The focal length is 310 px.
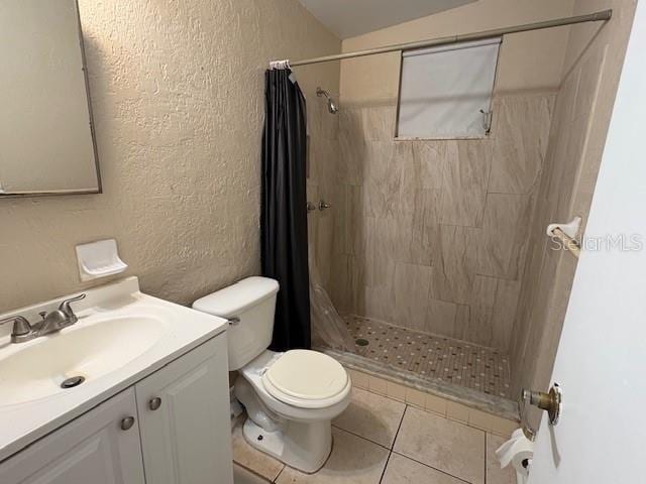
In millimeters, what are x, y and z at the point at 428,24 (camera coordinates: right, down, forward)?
(706, -1456, 2078)

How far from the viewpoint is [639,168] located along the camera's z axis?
1.24ft

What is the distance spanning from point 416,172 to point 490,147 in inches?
19.4

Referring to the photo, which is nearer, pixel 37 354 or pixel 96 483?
pixel 96 483

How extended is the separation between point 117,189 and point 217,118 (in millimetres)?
556

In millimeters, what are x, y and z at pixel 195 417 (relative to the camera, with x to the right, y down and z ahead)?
(-393, 542, 956)

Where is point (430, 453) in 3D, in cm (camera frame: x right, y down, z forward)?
(52, 103, 151)

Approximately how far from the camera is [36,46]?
88 cm

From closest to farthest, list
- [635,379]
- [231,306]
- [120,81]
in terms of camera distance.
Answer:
[635,379] < [120,81] < [231,306]

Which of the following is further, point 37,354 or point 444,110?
point 444,110

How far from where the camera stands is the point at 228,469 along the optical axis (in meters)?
1.13

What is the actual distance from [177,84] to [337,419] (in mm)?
1796

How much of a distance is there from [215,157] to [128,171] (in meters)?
0.40

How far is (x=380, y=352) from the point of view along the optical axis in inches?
89.0

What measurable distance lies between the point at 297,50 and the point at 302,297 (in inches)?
58.7

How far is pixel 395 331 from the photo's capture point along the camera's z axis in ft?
8.34

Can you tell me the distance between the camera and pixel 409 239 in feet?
7.92

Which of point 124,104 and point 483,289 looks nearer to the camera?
point 124,104

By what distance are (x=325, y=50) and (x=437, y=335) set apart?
2271 mm

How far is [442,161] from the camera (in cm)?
220

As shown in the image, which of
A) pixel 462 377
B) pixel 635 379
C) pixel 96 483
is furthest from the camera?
pixel 462 377

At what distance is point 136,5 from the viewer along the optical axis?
3.51ft

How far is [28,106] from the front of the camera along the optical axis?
2.88ft
